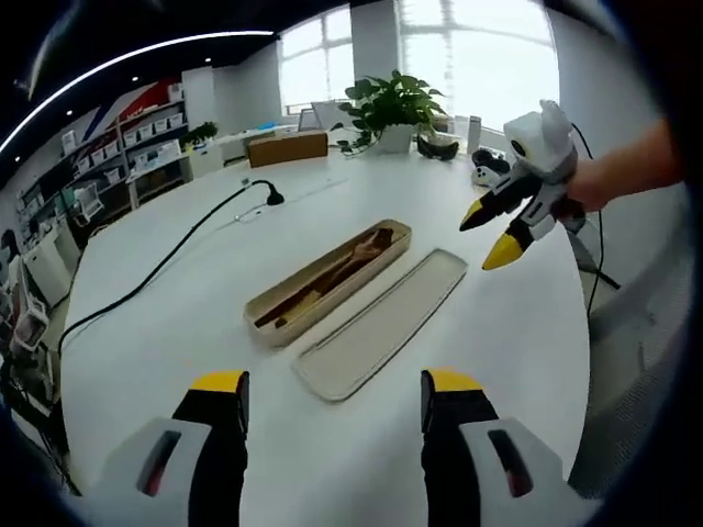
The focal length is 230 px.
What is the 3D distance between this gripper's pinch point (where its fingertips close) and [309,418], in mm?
78

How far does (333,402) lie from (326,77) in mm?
3694

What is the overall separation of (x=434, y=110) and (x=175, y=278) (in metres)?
0.993

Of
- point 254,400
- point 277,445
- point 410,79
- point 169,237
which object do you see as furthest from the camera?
point 410,79

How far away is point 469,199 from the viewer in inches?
18.80

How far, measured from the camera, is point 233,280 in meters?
0.279

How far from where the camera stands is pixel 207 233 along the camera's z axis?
382 mm

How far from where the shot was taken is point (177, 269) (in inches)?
11.78

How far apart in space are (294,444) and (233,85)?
5.457 metres

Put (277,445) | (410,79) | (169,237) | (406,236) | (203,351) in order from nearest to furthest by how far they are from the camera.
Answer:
1. (277,445)
2. (203,351)
3. (406,236)
4. (169,237)
5. (410,79)

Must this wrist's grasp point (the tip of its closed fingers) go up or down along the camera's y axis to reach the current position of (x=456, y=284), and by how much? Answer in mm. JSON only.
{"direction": "up", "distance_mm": 28}

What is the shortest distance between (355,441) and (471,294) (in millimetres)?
205

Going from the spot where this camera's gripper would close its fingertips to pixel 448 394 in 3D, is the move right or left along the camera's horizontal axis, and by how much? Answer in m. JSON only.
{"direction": "right", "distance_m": 0.046}

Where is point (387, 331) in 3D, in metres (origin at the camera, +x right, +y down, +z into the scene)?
(0.039, 0.062, 0.216)

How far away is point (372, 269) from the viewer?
0.268 metres

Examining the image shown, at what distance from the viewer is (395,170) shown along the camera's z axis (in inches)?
25.09

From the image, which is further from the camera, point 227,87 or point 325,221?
point 227,87

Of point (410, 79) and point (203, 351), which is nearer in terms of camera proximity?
point (203, 351)

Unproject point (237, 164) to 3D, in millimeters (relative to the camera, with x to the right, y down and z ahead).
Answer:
(-466, -438, 849)

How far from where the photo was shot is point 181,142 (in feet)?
6.468

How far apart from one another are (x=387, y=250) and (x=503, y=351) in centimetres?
18.1

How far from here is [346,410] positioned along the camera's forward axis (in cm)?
15.7

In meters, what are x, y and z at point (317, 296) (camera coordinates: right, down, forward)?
(-0.029, 0.031, 0.231)

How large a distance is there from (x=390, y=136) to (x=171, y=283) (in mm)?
857

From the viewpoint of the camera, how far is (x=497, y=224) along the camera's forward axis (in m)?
0.385

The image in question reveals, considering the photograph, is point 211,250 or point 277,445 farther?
point 211,250

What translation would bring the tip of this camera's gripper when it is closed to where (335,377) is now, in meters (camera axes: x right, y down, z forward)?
(-0.007, 0.043, 0.056)
